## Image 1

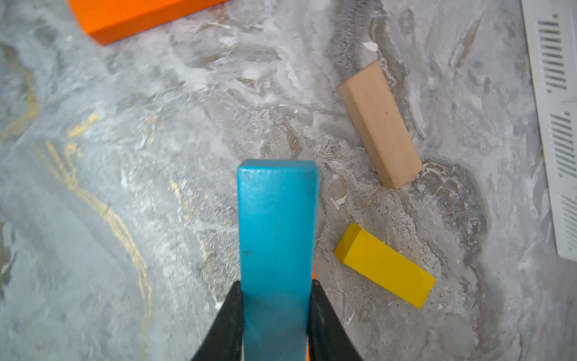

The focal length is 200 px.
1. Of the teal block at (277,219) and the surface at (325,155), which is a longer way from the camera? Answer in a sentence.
The farther one is the surface at (325,155).
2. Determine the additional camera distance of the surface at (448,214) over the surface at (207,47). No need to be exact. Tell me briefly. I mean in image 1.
Around 56 mm deeper.
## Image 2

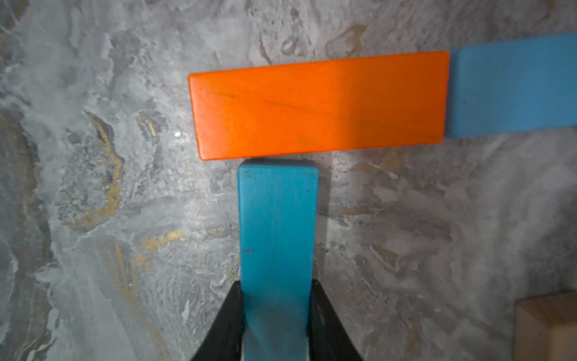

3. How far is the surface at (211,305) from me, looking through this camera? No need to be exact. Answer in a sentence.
I'd say 104 mm.
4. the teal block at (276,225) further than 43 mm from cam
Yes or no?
Yes.
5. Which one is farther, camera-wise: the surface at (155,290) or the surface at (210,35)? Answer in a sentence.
The surface at (155,290) is deeper.
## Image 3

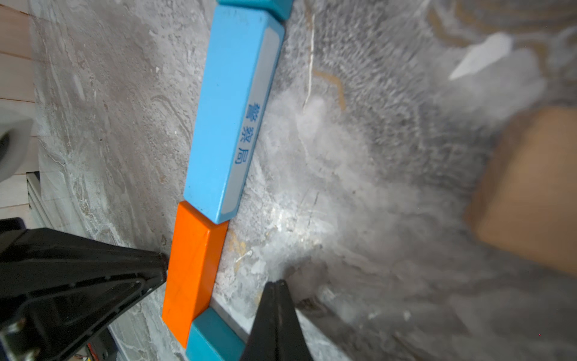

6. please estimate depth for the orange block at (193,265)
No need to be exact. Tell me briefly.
Approximately 112 mm.
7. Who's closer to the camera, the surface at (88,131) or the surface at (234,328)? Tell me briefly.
Looks like the surface at (234,328).
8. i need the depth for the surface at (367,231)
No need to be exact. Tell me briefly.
Approximately 75 mm.
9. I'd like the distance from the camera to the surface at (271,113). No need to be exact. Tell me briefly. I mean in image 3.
91 mm.
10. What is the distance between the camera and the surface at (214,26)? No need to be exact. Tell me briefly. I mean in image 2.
Roughly 79 mm from the viewpoint.
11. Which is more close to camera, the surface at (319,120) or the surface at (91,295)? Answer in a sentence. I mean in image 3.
The surface at (319,120) is closer to the camera.
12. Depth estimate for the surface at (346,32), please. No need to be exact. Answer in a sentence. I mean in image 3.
It's about 71 mm away.
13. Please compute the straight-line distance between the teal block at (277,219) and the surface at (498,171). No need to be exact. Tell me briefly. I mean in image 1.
Roughly 258 mm in a straight line.
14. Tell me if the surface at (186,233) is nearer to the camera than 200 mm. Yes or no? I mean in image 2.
Yes.
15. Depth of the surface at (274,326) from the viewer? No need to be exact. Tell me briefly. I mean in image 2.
87 mm or so.
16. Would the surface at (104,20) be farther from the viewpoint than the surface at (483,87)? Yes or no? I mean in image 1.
No.
